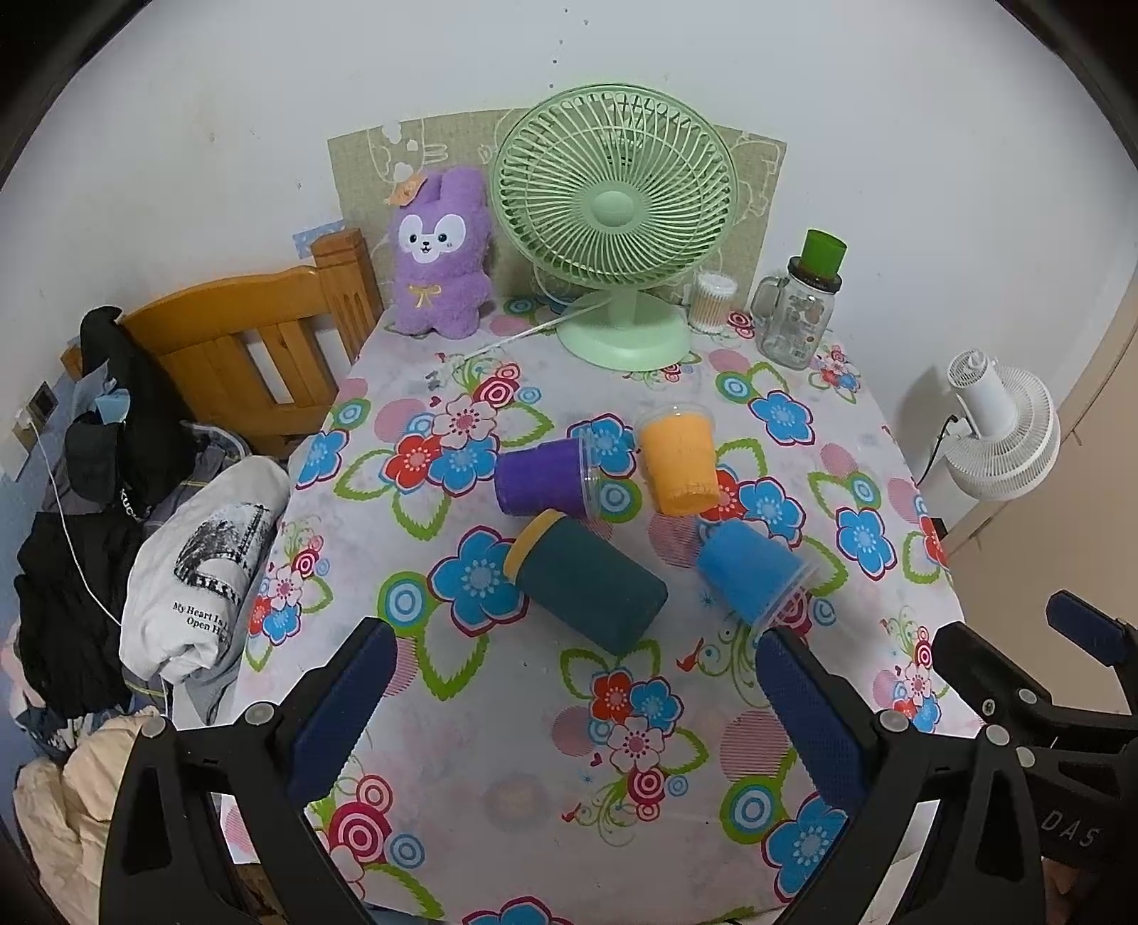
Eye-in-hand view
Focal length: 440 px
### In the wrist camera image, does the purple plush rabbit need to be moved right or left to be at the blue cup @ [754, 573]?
Right.

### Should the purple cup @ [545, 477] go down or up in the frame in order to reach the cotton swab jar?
Up.

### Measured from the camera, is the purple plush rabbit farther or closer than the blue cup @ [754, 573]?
Farther.

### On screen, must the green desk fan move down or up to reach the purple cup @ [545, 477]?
Down.

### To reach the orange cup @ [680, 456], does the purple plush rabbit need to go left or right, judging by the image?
Right.

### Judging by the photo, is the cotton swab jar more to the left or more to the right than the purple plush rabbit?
Right.

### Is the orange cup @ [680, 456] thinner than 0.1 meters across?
Yep.

